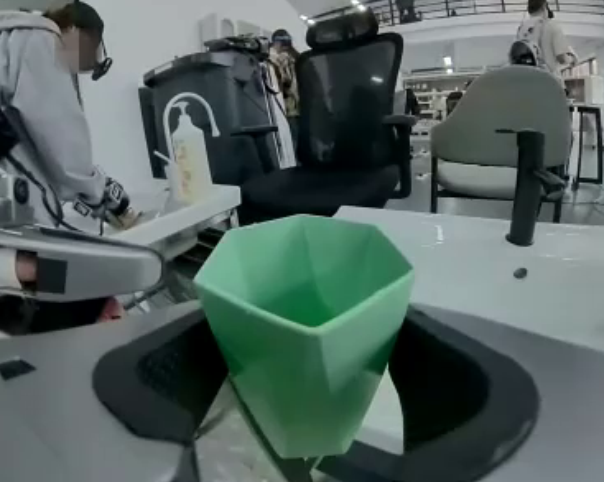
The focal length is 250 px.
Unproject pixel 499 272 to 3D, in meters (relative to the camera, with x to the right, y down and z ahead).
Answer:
(0.264, 0.056, 0.290)

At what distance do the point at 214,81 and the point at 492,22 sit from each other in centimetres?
554.3

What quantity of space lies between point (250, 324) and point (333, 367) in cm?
2.8

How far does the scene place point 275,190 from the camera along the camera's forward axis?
0.78 metres

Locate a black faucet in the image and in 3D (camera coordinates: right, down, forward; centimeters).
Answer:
(527, 185), at (33.2, -6.3, 28.2)

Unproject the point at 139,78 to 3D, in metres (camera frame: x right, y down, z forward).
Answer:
(-0.839, -0.763, 0.936)

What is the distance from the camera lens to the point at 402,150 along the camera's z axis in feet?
2.29

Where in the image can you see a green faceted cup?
[302,324]

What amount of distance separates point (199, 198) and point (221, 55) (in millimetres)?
662

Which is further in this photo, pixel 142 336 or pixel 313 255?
pixel 313 255

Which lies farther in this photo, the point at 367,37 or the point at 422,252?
the point at 367,37

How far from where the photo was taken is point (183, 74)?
2.878 feet

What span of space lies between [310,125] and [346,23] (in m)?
0.51

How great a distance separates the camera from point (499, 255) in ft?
1.04

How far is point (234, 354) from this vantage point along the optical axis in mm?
95

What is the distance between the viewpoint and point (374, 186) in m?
0.68

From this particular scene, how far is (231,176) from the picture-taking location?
105.9 centimetres

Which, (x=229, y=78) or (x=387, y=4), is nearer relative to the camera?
(x=229, y=78)

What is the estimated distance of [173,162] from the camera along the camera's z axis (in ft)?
2.49
